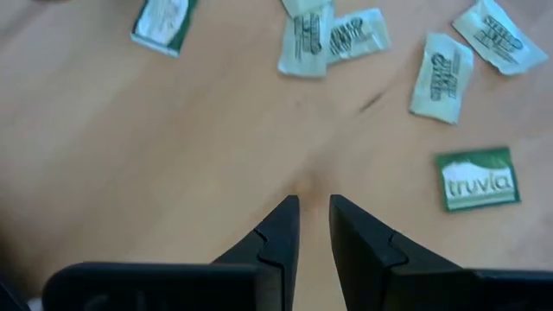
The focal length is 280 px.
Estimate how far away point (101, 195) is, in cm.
20.8
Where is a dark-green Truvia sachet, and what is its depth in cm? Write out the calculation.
Position in the image: (477, 180)
Edges: (441, 183), (514, 173)
Apparent size = √((514 − 441)² + (183 − 173)²) = 74 px
Physical size ≈ 5.1 cm
Depth = focal length × physical size / apparent size = 280 × 5.1 / 74 = 19.3 cm
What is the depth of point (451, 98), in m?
0.199
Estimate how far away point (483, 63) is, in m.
0.201
